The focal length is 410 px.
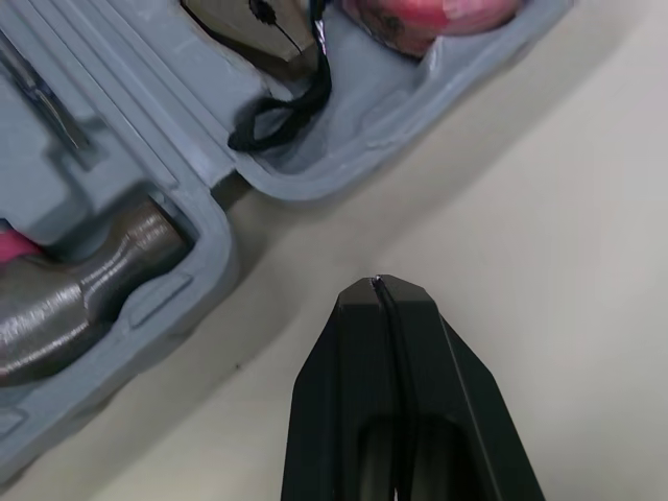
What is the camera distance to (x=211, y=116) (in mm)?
99

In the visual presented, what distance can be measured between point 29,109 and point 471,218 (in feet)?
0.382

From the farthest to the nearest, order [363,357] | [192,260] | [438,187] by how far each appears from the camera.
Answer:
1. [438,187]
2. [192,260]
3. [363,357]

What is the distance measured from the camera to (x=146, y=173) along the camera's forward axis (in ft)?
0.316

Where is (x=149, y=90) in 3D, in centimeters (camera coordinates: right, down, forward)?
(-4.6, -4.0, 9.9)

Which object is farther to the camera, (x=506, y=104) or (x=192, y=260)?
(x=506, y=104)

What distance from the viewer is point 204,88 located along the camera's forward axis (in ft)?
0.330

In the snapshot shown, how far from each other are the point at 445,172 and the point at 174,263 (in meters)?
0.072

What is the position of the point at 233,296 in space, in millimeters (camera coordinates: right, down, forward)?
(-27, 11, 104)

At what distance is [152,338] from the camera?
0.084m

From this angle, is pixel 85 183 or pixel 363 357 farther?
pixel 85 183

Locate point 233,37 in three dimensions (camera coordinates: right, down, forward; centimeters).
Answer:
(-2.7, -5.6, 10.4)

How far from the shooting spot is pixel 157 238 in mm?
92

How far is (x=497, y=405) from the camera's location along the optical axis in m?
0.060

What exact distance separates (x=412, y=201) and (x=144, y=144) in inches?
2.66

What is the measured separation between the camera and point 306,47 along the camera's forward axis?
0.331 feet

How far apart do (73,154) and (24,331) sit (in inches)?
1.71

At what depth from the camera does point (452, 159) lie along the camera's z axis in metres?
0.111

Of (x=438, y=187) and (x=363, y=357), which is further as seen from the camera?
(x=438, y=187)

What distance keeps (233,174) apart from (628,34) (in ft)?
0.391

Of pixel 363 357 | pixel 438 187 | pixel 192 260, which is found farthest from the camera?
pixel 438 187

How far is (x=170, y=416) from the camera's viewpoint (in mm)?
97

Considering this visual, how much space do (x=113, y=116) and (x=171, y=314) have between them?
5.1cm
